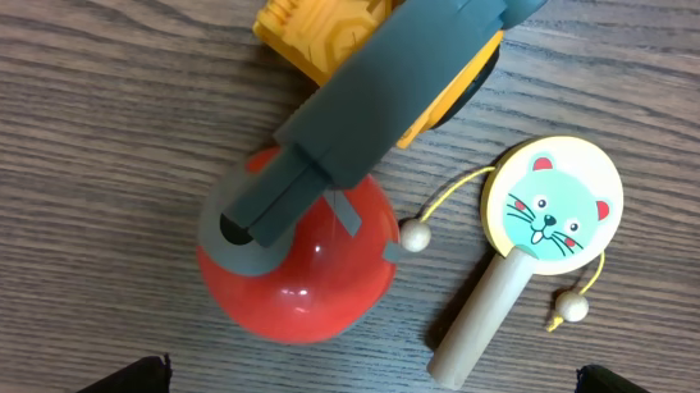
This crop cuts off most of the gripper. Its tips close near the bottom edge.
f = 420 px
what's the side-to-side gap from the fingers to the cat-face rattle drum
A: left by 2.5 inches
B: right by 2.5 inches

B

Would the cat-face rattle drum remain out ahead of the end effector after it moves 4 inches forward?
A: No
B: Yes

A

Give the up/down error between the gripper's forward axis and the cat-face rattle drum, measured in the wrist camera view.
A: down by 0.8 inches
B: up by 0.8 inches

B

